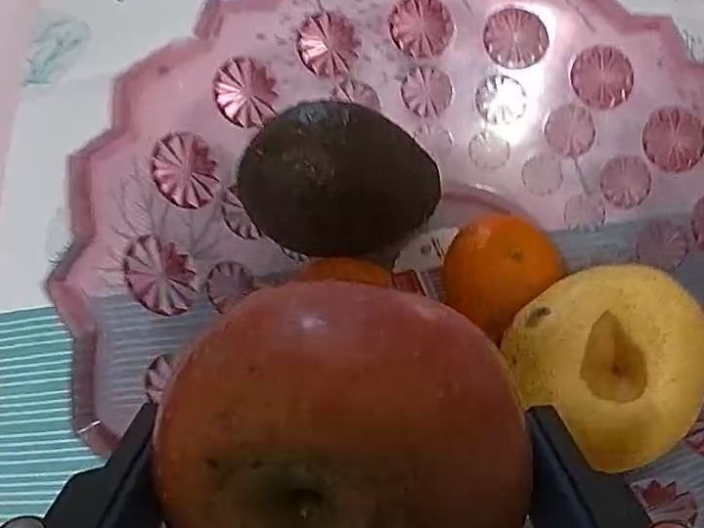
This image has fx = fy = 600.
Query: Looking from the camera, where would a wedge on the yellow pear @ column 618, row 361 stop it from drifting sideways into the red apple @ column 343, row 461, right or left?
Result: left
Query: For a time-of-flight sensor at the lens, would the yellow pear @ column 618, row 361 or the red apple @ column 343, row 461 return its echo earlier? Answer the yellow pear @ column 618, row 361 or the red apple @ column 343, row 461.
Result: the red apple
Query: In a mirror-image copy of the picture, is the red apple @ column 343, row 461 farther right than the yellow pear @ column 618, row 361?
Result: yes
Query: When handing tools across in bottom-to-top image order, which of the red apple @ column 343, row 461 or the dark avocado @ column 332, row 175 passes over first?
Result: the red apple
Query: Suppose the red apple @ column 343, row 461 and the yellow pear @ column 618, row 361 traded spots. Would the red apple @ column 343, row 461 then be farther from the camera than the yellow pear @ column 618, row 361?
Result: yes
